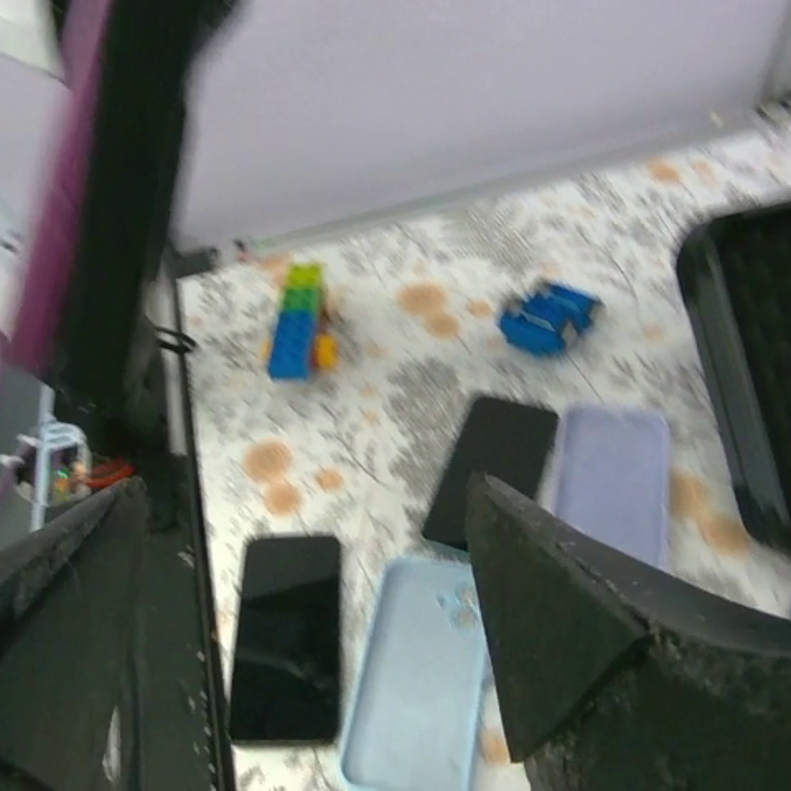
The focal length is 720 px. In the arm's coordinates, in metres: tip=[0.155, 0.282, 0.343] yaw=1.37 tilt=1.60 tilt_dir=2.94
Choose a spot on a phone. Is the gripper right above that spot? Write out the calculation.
Phone: pixel (284, 692)
Going straight down, the gripper lands: below the picture
Gap right in the picture ~ -0.073 m
Gap up in the picture ~ 0.078 m
Picture right, in the arm's axes = (cos(yaw), sin(yaw)) = (cos(1.37), sin(1.37)) = (0.199, 0.980)
Picture up, in the arm's axes = (-sin(yaw), cos(yaw)) = (-0.980, 0.199)
Move = gap right * picture right + gap up * picture up = -0.073 * (0.199, 0.980) + 0.078 * (-0.980, 0.199) = (-0.091, -0.056) m
Goal = tip + move = (0.155, 0.282) + (-0.091, -0.056) = (0.064, 0.226) m
Length of the move = sqrt((-0.091)**2 + (-0.056)**2) = 0.107 m
Lined up (within 0.02 m)? 0.107 >= 0.02, so no
